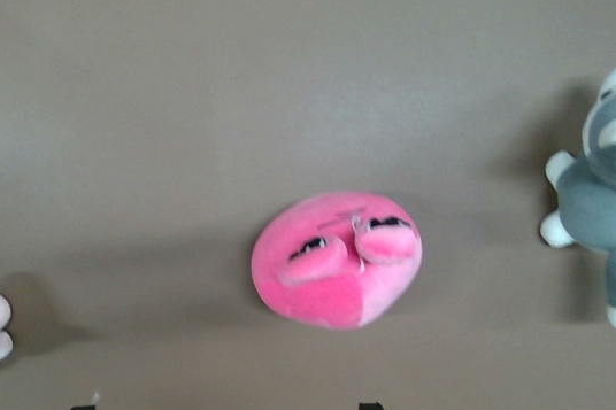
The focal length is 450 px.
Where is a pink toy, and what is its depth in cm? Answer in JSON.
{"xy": [337, 258], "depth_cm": 38.0}
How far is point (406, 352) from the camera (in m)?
0.584
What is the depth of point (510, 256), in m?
0.551
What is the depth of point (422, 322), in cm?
57.6
